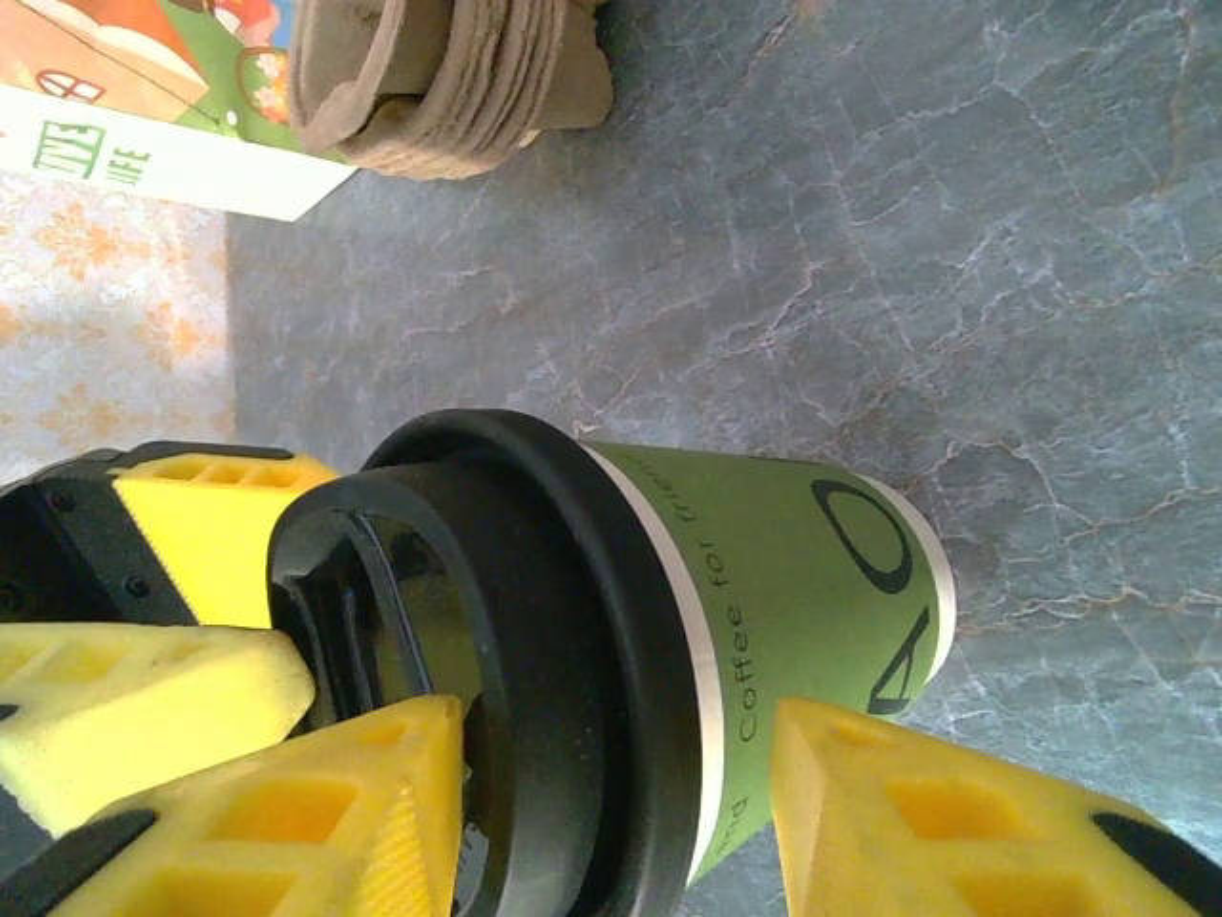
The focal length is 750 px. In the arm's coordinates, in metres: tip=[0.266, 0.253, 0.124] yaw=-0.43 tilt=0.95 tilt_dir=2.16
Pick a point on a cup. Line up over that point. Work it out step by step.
Cup: at (781, 575)
Spot straight below the gripper: (621, 733)
Error right in the picture ≈ -0.004 m
Error up in the picture ≈ 0.015 m
Picture right, in the arm's axes = (cos(yaw), sin(yaw)) = (cos(-0.43), sin(-0.43)) = (0.909, -0.417)
Picture up, in the arm's axes = (-sin(yaw), cos(yaw)) = (0.417, 0.909)
Move = error right · picture right + error up · picture up = -0.004 · (0.909, -0.417) + 0.015 · (0.417, 0.909) = (0.003, 0.015) m
Goal = tip + move = (0.266, 0.253) + (0.003, 0.015) = (0.269, 0.268) m
Length of the move = √(0.003² + 0.015²) = 0.015 m
Lined up before the move (within 0.02 m)? 0.015 < 0.02, so yes
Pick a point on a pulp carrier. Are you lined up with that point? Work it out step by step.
Pulp carrier: at (459, 88)
Spot straight below the gripper: (621, 733)
Error right in the picture ≈ -0.111 m
Error up in the picture ≈ 0.131 m
Picture right, in the arm's axes = (cos(yaw), sin(yaw)) = (cos(-0.43), sin(-0.43)) = (0.909, -0.417)
Picture up, in the arm's axes = (-sin(yaw), cos(yaw)) = (0.417, 0.909)
Move = error right · picture right + error up · picture up = -0.111 · (0.909, -0.417) + 0.131 · (0.417, 0.909) = (-0.046, 0.165) m
Goal = tip + move = (0.266, 0.253) + (-0.046, 0.165) = (0.220, 0.418) m
Length of the move = √((-0.046)² + 0.165²) = 0.171 m
Lined up (within 0.02 m)? 0.171 ≥ 0.02, so no
